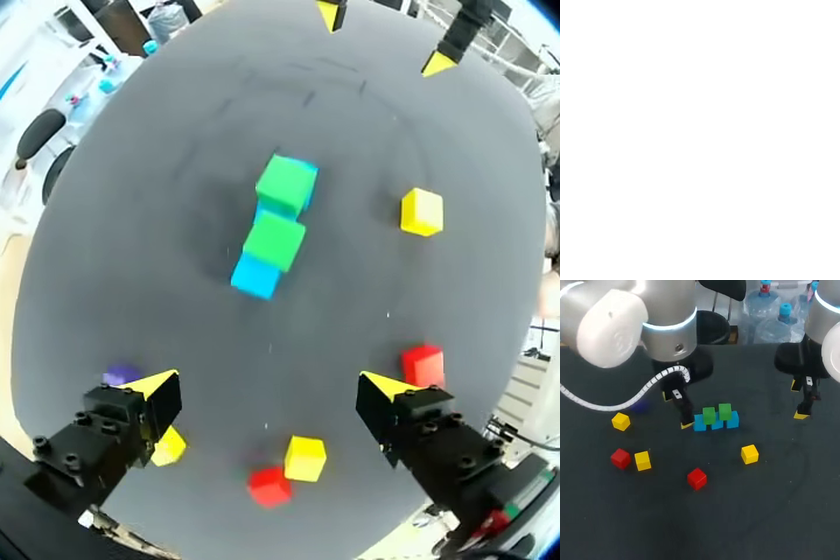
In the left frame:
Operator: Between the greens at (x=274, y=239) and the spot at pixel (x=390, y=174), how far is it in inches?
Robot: Close to 5.9 in.
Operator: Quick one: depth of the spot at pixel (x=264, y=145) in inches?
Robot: Somewhere near 8.5 in.
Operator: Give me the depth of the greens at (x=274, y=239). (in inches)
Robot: I'd estimate 6.0 in.
